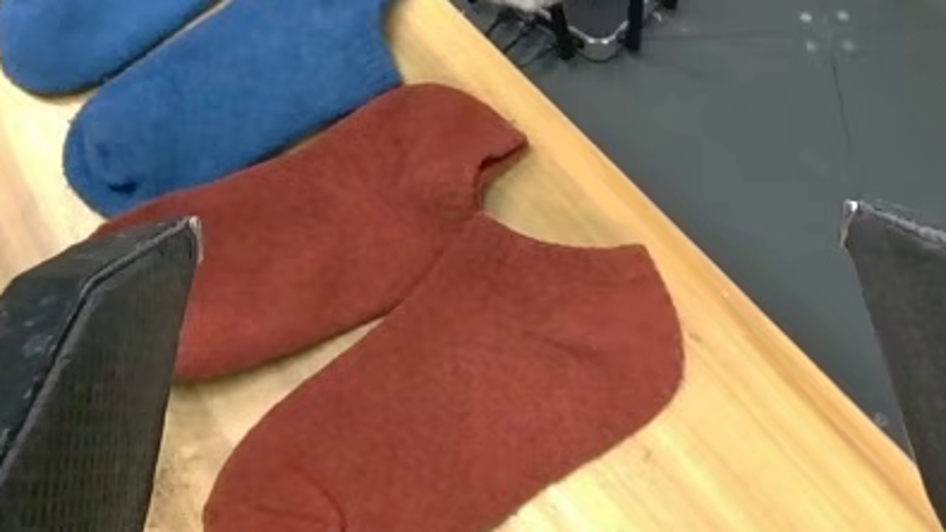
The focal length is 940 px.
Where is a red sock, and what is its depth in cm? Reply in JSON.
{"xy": [530, 353], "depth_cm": 34.1}
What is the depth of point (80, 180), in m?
0.40
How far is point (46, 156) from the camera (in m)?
0.41
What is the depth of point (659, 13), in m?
1.20
